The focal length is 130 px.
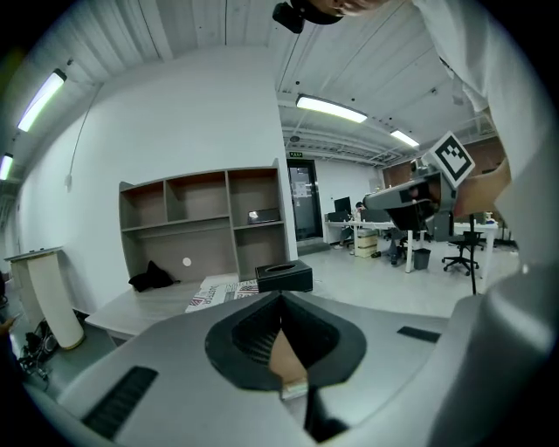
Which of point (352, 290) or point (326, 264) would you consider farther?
point (326, 264)

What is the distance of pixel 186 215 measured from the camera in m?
0.644

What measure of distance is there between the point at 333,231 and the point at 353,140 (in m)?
2.587

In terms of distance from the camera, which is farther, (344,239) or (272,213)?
(344,239)

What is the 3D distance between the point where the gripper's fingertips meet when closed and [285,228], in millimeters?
541

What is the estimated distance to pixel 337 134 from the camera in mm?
2579

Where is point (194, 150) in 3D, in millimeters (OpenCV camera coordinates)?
(-498, -444, 644)

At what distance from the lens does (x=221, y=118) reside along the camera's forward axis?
26.43 inches

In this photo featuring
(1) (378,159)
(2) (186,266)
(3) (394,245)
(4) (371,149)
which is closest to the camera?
(2) (186,266)

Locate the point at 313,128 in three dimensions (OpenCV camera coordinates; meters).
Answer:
(0.742, -2.070, 2.409)

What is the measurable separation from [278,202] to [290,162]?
3.300m

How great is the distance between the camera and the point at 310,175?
3.704 m

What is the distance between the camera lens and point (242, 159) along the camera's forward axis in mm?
716

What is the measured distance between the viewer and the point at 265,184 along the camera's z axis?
2.449 ft

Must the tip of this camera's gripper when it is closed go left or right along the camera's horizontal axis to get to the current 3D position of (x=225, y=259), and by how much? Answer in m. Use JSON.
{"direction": "left", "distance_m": 0.304}

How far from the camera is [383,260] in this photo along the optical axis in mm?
2135

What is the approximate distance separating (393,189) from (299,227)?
3559 millimetres

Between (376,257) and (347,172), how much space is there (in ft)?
9.831

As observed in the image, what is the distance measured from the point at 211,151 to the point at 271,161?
36.1 cm

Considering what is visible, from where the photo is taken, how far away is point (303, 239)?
3.735 m

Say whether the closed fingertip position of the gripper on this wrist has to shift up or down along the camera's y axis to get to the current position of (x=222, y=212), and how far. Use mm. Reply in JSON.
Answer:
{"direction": "up", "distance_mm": 123}

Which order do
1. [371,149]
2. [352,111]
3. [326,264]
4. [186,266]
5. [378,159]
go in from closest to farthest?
[186,266] < [352,111] < [326,264] < [371,149] < [378,159]

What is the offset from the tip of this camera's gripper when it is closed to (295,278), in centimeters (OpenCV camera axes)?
(5.5, 14.0, 35.1)

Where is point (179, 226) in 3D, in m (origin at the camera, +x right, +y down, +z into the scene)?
(-0.544, 0.007, 0.628)

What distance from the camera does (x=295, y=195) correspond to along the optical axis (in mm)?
3617

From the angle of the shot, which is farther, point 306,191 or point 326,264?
point 306,191

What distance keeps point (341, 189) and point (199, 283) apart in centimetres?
442.6
